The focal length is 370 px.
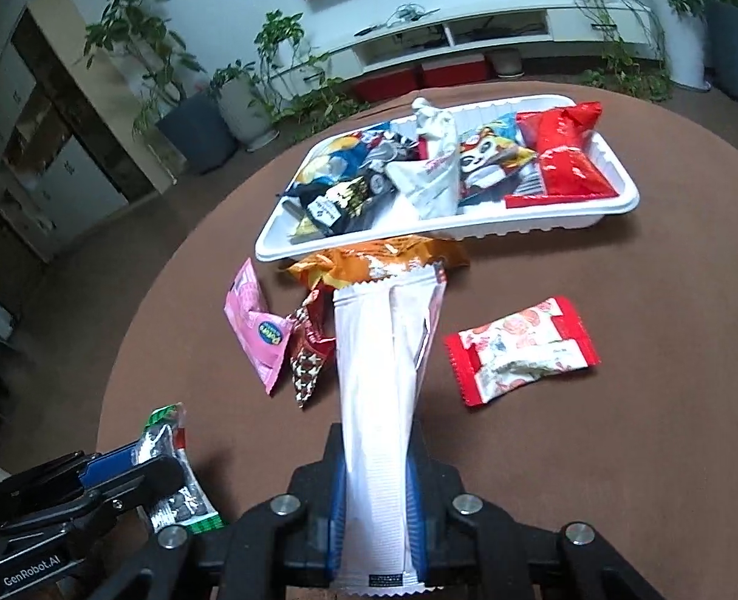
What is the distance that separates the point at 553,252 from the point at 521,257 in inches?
0.81

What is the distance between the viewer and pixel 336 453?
92 millimetres

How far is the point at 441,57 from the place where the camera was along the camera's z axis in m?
1.641

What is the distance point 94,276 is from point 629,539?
3035mm

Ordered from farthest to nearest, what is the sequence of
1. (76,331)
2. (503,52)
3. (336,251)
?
(76,331)
(503,52)
(336,251)

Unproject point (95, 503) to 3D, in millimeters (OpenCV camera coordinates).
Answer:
(-131, 91, 120)

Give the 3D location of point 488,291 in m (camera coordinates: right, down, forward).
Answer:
(0.068, -0.006, 0.206)

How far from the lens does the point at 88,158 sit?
7.655 feet

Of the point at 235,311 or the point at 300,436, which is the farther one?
the point at 235,311

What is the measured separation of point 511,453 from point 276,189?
0.382 m

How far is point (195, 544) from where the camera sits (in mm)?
58

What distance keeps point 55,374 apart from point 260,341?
2.424m

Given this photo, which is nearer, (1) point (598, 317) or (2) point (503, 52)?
(1) point (598, 317)

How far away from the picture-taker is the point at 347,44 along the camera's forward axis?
1615mm

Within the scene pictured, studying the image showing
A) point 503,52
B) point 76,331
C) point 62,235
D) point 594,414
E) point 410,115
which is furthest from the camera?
point 62,235

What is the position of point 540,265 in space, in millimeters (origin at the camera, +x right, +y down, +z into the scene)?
(101, -22, 203)

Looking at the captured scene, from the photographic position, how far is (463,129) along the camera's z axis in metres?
0.334

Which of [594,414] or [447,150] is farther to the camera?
[447,150]

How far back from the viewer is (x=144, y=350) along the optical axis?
0.322 metres

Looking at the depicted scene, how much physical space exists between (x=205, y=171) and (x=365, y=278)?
2553 millimetres

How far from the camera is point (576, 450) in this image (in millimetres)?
132

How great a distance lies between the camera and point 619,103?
29.6 cm
